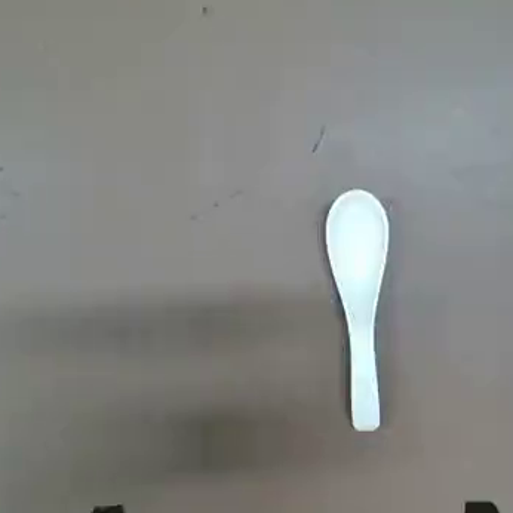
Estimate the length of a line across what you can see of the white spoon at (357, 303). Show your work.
Actual size ~ 14.5 cm
Opposite edges: (357, 190), (357, 429)
Apparent size = 429 - 190 = 239 px
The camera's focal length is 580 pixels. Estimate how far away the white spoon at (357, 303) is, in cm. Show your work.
Depth = focal length * actual size / apparent size = 580 * 14.5 / 239 = 35.2 cm
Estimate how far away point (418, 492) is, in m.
0.368
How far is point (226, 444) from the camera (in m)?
0.365
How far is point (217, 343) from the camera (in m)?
0.356
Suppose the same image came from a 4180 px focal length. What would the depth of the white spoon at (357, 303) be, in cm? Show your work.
Depth = focal length * actual size / apparent size = 4180 * 14.5 / 239 = 253.6 cm
